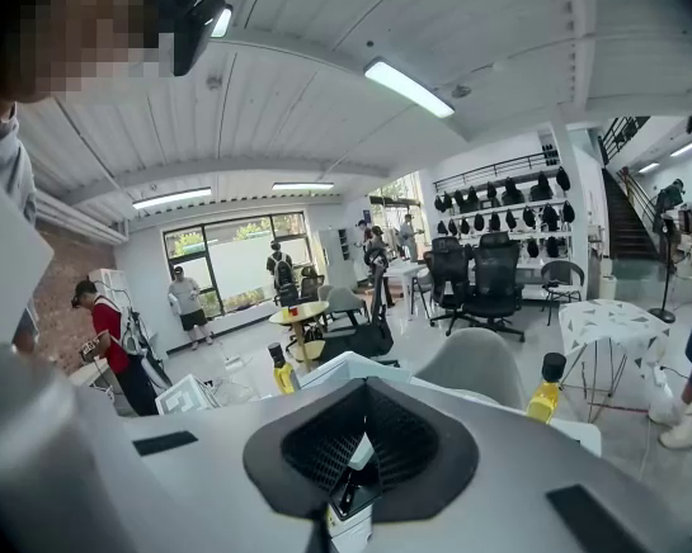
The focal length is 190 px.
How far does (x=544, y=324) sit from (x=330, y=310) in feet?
8.194

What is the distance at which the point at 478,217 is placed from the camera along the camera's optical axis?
92.70 inches

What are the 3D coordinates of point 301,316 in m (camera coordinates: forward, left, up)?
(1.669, 0.396, -0.351)

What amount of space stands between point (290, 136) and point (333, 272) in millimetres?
3244

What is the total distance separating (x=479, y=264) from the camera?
1891 millimetres

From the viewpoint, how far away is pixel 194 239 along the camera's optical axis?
152.95 inches

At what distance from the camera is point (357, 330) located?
4.576ft

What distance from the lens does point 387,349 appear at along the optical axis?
1412 millimetres

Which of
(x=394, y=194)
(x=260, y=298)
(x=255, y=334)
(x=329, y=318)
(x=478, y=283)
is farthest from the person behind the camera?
(x=394, y=194)

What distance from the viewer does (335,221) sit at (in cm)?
532.8

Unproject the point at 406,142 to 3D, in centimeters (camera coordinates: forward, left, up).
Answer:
(285.2, -99.7, 233.0)

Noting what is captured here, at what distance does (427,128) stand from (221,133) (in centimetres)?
283.5

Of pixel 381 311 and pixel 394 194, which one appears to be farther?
pixel 394 194

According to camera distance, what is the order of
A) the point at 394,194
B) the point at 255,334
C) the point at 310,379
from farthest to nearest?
the point at 394,194
the point at 255,334
the point at 310,379

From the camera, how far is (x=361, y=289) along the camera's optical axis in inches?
204.84

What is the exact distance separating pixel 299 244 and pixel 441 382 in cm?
496.1

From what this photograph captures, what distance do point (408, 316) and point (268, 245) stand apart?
12.630 feet

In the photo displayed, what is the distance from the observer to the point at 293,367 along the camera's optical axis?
215.1cm

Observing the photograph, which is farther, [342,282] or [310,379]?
[342,282]

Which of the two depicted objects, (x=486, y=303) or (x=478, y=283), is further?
(x=478, y=283)

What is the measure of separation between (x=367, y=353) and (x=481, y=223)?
244.6 cm

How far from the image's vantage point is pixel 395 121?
2226 mm

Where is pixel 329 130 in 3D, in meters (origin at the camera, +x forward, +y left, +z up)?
(2.315, 0.264, 2.018)
